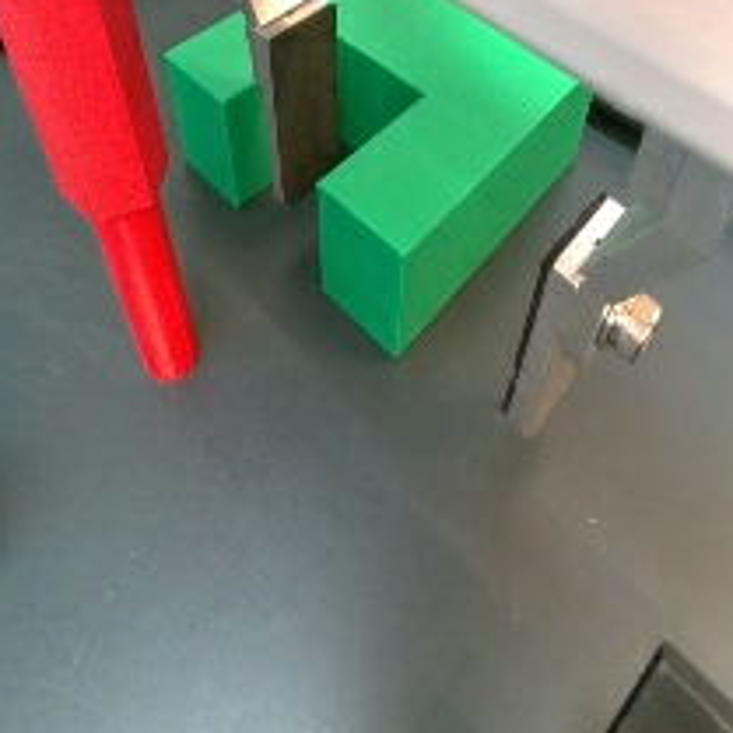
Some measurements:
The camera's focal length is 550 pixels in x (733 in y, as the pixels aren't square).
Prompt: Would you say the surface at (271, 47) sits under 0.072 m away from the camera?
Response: No.

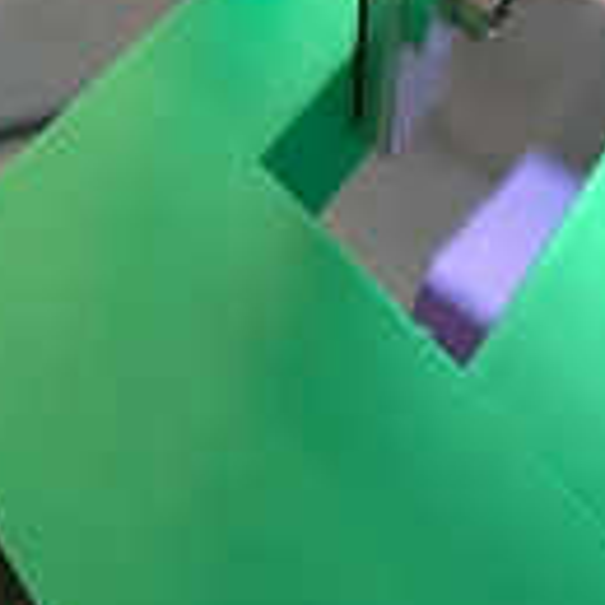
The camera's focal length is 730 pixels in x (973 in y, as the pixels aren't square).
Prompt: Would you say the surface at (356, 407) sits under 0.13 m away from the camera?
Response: Yes.

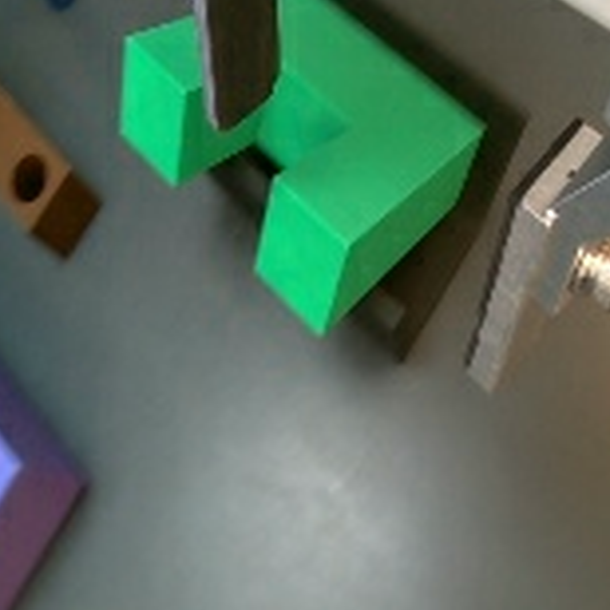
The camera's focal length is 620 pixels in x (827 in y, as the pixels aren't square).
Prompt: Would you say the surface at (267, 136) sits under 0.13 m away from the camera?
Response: No.

